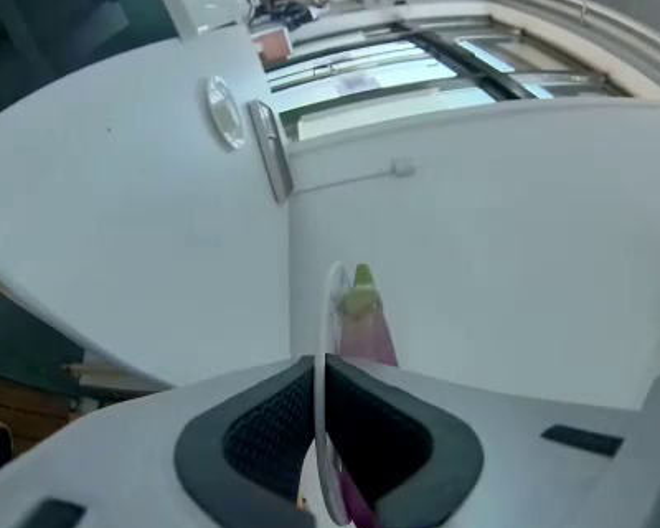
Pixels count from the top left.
the point at (165, 51) z-depth (mm) ... 244
the point at (500, 35) z-depth (mm) ... 2559
the point at (398, 243) depth value (mm) ... 867
the point at (380, 75)/the point at (243, 76) farther from lens ... point at (380, 75)
the point at (289, 78) depth (from camera) (mm) ... 2359
measured depth of the point at (520, 287) (mm) ... 720
